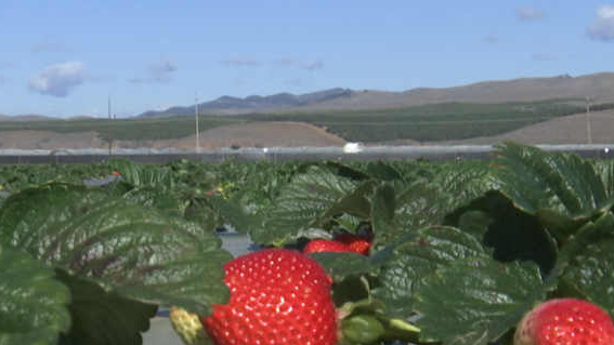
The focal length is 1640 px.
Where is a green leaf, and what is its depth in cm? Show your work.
Position in the image: (114, 246)
Edges: (1, 207), (229, 291)
Apparent size = √((229 − 1)² + (291 − 207)²) = 243 px
Actual size ≈ 6.0 cm
Distance from the camera = focal length × actual size / apparent size = 1640 × 6.0 / 243 = 40.5 cm
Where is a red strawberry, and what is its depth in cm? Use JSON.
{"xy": [275, 320], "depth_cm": 44.1}
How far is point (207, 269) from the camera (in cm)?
40.3
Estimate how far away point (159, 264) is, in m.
0.40
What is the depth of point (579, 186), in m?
0.47
